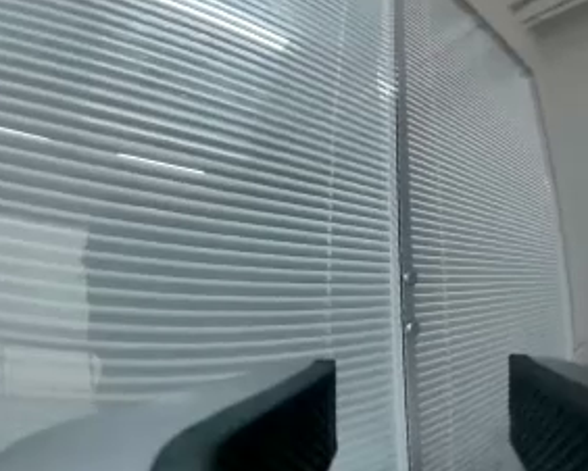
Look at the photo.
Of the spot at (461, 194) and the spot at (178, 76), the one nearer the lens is the spot at (178, 76).
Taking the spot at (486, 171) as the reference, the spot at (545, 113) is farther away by 339 mm.
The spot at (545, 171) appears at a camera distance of 992 mm.
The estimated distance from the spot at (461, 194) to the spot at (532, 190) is 491 mm.
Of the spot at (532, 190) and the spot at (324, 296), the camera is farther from the spot at (532, 190).
